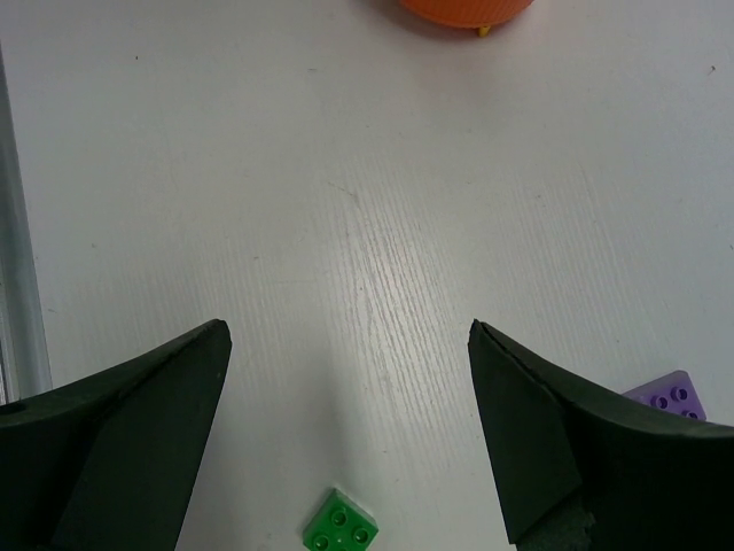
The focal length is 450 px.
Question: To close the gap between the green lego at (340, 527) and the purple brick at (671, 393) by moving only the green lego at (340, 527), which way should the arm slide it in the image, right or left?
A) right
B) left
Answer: A

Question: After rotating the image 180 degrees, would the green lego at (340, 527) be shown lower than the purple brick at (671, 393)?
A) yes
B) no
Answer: B

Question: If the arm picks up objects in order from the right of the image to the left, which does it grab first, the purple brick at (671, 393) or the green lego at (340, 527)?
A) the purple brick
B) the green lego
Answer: A

